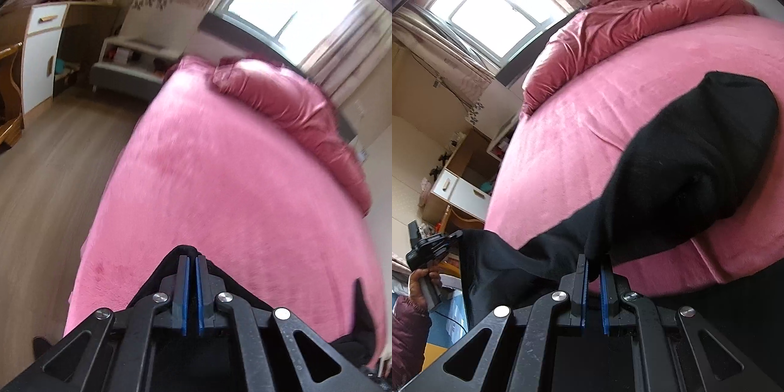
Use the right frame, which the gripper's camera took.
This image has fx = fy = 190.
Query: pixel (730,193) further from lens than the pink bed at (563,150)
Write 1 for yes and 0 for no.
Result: 0
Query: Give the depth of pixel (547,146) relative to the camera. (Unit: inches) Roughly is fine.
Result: 20 in
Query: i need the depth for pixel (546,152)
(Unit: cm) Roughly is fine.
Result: 49 cm
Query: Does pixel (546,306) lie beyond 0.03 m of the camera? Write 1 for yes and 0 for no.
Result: 1
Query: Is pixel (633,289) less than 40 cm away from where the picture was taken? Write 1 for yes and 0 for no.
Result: 1
